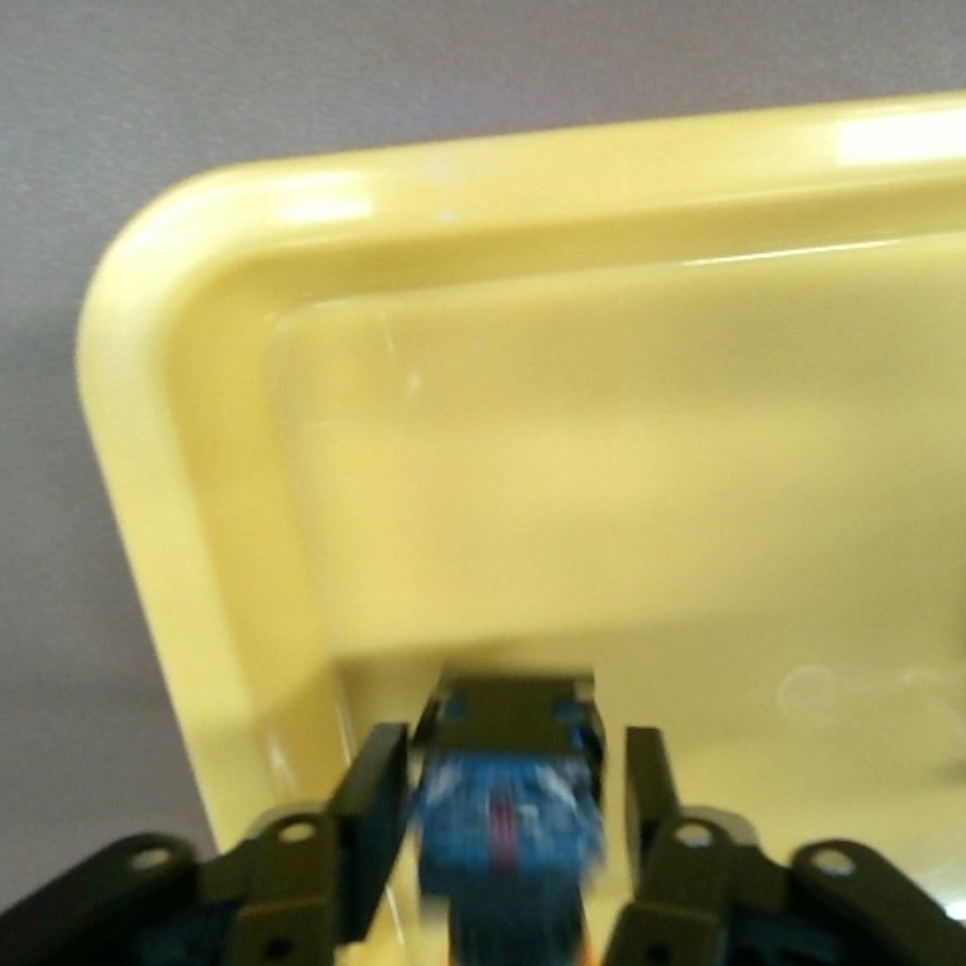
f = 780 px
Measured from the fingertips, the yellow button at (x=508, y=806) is 2.4 cm away.
